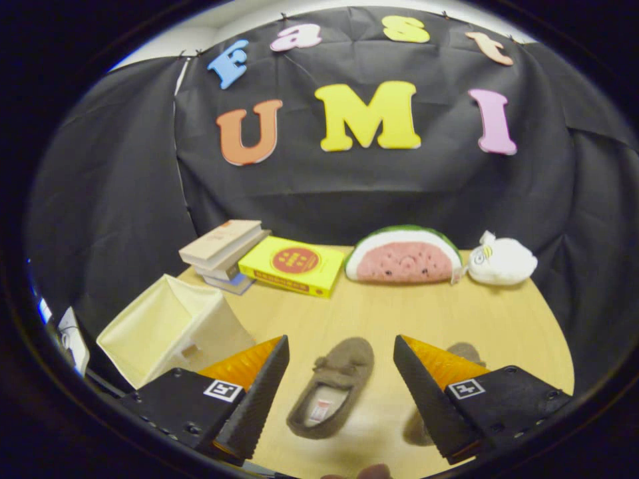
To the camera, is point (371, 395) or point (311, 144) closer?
point (371, 395)

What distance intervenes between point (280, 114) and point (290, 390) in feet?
3.14

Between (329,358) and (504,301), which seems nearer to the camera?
(329,358)

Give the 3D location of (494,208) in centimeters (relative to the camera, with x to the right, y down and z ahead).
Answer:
(65.1, -14.1, 60.2)

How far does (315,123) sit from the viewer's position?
2.219ft

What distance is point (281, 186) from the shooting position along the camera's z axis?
2.666 feet

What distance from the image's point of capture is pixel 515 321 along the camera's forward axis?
0.28 m

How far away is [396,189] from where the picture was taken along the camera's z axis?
2.272 feet

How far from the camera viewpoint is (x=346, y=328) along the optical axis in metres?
0.40

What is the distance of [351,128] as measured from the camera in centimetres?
65.0

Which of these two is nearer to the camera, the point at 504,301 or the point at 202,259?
the point at 504,301

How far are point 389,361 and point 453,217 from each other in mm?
627

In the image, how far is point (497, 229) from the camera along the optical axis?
0.63m

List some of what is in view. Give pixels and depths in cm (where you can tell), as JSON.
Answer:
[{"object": "small white plush toy", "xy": [502, 260], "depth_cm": 37.9}, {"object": "black cloth wall", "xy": [115, 186]}, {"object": "grey-brown fuzzy slipper", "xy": [332, 390], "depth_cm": 25.4}]

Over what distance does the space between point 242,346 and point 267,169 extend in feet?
2.35

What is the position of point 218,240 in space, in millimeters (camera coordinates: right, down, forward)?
(-323, 3, 630)

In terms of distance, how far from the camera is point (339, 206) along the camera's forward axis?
2.548 ft

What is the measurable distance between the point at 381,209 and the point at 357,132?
0.33m
